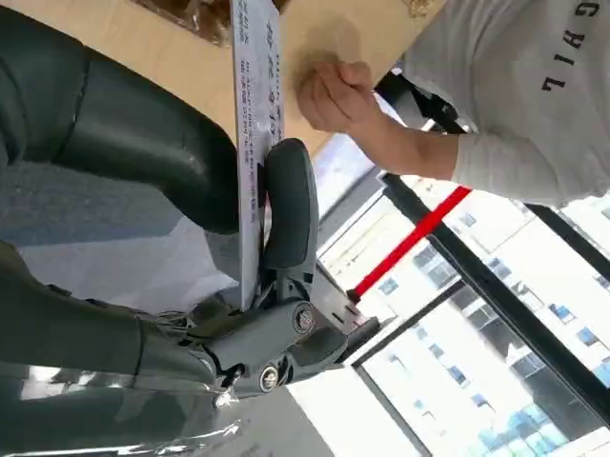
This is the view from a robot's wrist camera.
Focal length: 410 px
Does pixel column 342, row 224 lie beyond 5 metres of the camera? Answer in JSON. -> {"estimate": false}
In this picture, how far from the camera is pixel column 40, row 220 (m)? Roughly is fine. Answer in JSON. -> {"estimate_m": 1.42}
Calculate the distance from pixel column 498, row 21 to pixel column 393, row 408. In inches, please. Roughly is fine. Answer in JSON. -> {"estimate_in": 136}
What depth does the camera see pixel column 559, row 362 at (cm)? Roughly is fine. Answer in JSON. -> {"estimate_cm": 295}
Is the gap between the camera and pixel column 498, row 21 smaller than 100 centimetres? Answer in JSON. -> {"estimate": true}
